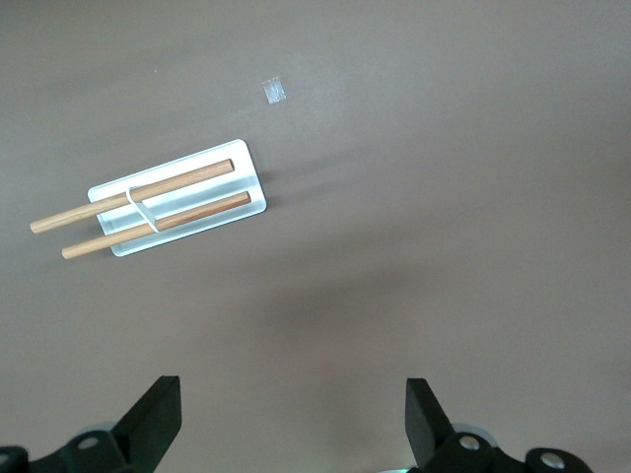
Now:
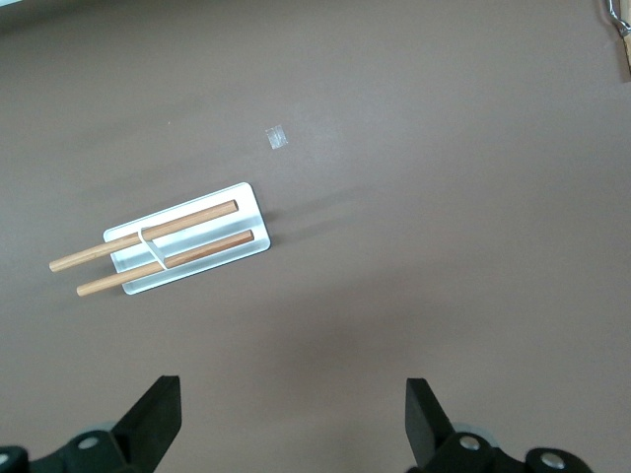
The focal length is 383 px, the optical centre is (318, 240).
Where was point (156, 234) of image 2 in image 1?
[146, 194]
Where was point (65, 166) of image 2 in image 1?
[41, 116]
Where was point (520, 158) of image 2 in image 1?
[530, 120]
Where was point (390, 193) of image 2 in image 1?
[394, 154]
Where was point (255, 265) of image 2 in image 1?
[251, 228]
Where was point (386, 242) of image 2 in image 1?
[388, 206]
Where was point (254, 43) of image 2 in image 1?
out of view
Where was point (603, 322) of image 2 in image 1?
[599, 290]
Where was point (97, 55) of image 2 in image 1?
out of view
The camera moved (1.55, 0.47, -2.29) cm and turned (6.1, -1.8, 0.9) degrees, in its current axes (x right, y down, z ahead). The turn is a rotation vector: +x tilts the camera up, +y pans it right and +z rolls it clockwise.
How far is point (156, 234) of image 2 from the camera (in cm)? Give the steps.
In image 1: (146, 194)
Lens distortion: small
Without the rotation = (146, 194) rotated by (-6.1, 1.8, -0.9) degrees = (161, 238)
Disparity in x = 161 − 156 = 5 px, too small to triangulate
Depth ≈ 45.7 cm
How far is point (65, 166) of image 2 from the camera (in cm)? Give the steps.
In image 1: (41, 116)
Lens distortion: small
Without the rotation = (41, 116) rotated by (-6.1, 1.8, -0.9) degrees = (65, 166)
Disparity in x = 65 − 65 = 0 px, too small to triangulate
Depth ≈ 57.8 cm
